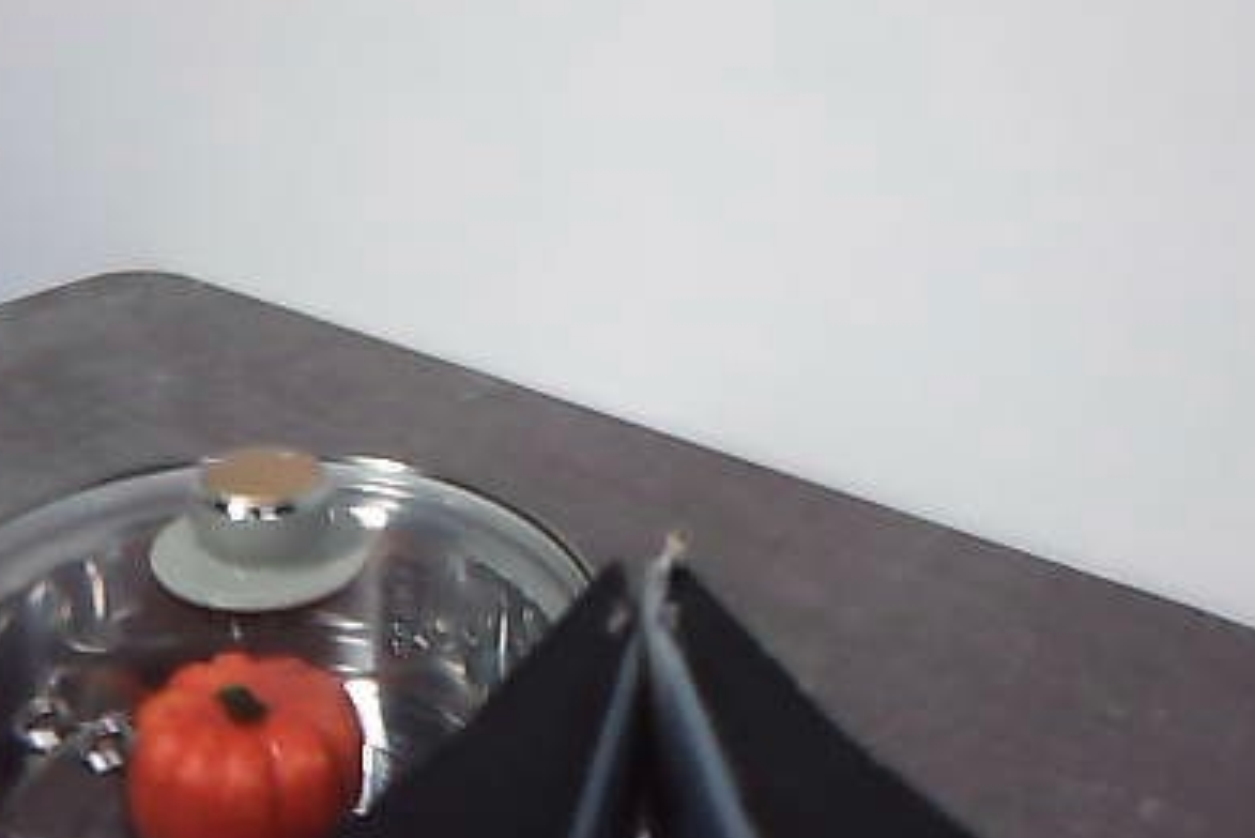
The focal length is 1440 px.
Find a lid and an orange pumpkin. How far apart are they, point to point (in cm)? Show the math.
Lid: at (412, 595), depth ≈ 56.6 cm
Orange pumpkin: at (242, 752), depth ≈ 47.7 cm
Gap across the image ≈ 5.4 cm
Depth gap = 56.6 - 47.7 = 8.9 cm
Distance = √(gap across the image² + depth gap²) = √(5.4² + 8.9²) = 10.4 cm
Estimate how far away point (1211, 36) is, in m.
0.734
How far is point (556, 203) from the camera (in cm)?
96.0
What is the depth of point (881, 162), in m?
0.841
